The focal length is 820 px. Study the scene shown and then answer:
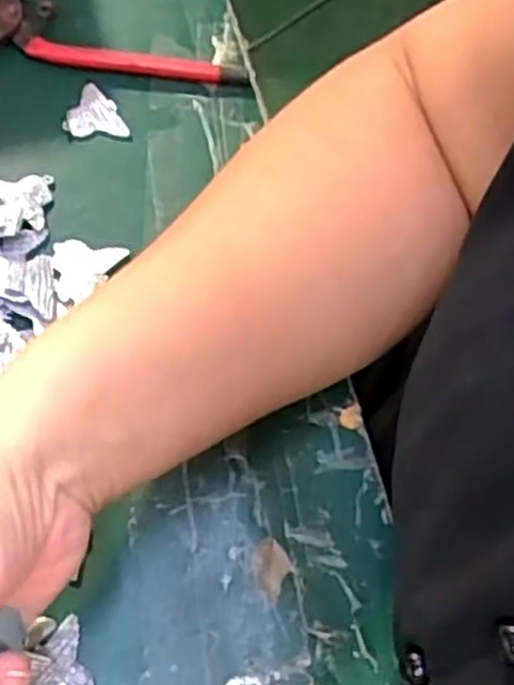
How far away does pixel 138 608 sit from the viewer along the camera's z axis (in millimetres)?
280

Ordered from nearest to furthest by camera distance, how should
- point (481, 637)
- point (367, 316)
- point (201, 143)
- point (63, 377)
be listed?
point (481, 637) < point (63, 377) < point (367, 316) < point (201, 143)

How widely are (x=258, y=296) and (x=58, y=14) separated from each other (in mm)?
231

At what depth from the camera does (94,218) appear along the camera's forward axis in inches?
14.01

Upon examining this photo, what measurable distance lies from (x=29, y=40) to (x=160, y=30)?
0.064 metres

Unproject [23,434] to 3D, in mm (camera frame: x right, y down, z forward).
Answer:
(-65, 26, 222)

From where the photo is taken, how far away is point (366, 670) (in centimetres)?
27.3

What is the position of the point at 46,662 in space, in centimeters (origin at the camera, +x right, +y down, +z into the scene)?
(-7.1, 10.8, 26.3)

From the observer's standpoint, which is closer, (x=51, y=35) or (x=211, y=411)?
(x=211, y=411)

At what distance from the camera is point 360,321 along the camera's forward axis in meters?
0.291

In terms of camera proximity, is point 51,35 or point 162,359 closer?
point 162,359

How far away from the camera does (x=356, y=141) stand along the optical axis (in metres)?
0.296

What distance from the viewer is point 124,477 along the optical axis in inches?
9.90

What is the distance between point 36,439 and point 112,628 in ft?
0.296

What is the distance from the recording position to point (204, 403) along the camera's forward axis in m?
0.263

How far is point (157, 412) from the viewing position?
25.1 cm

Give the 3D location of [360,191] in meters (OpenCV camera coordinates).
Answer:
(0.034, -0.050, 0.287)

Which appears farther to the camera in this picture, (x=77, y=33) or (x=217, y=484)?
(x=77, y=33)

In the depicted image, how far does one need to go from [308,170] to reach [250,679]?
6.84 inches

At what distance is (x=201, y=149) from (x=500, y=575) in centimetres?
25.4

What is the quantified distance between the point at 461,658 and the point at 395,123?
18.2 cm

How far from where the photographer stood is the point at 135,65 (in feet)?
1.300

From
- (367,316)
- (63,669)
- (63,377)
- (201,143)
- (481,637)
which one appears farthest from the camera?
(201,143)
